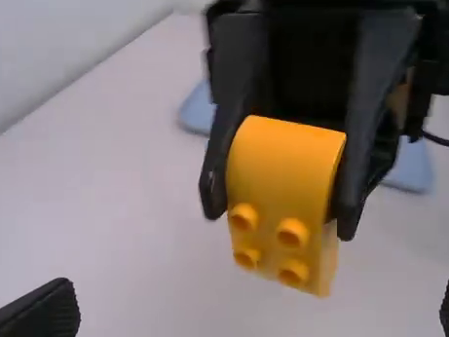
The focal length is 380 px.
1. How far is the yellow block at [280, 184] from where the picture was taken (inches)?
The camera is 4.1in from the yellow block at [280, 184].
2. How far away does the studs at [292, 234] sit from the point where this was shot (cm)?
Around 10.3cm.
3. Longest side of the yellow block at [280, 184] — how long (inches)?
Approximately 1.9in.
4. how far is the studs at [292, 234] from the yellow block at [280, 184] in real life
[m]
My estimate is 0.014m.
